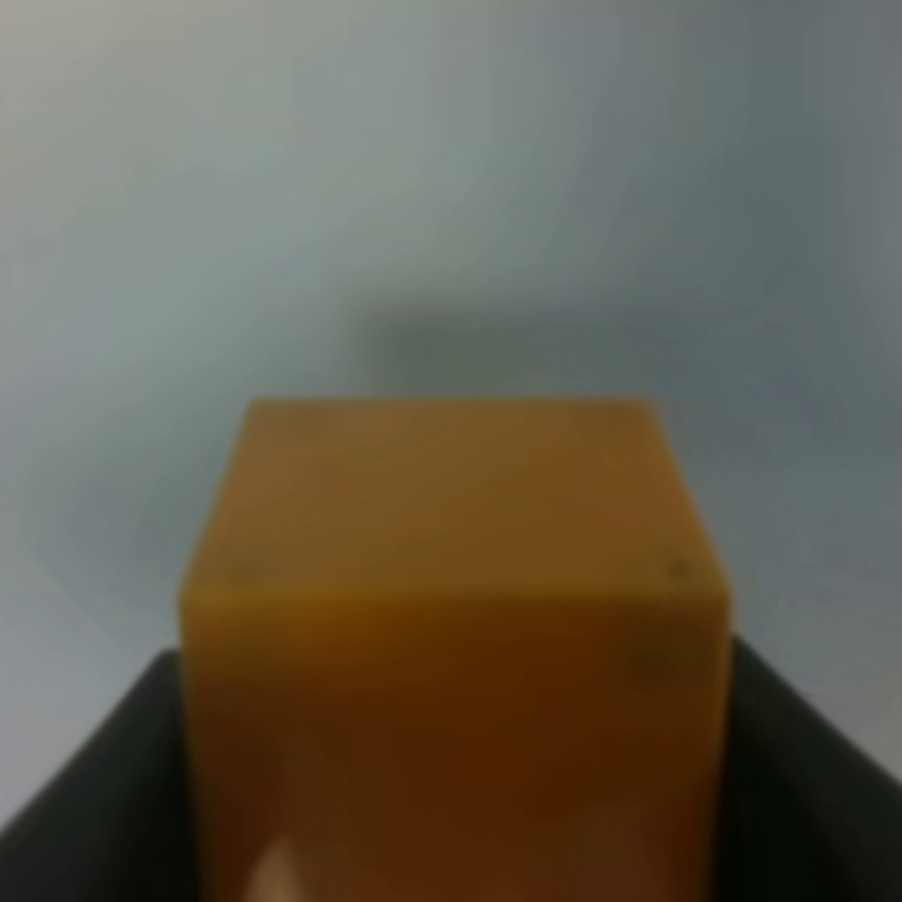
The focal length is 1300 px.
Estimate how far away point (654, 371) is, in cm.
17.2
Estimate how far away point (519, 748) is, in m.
0.104
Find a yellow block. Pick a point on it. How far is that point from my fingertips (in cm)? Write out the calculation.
Where the fingertips would meet: at (419, 714), depth ~ 12.0 cm
Yellow block: at (457, 607), depth ~ 10.0 cm
Ahead = object depth - fingertip depth = 10.0 - 12.0 = -2.0 cm
Right of the fingertips ~ 0.3 cm
Down from the fingertips ~ -1.3 cm
Distance = sqrt(ahead**2 + right**2 + down**2) = sqrt((-2.0)**2 + 0.3**2 + (-1.3)**2) = 2.4 cm
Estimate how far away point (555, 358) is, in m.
0.170
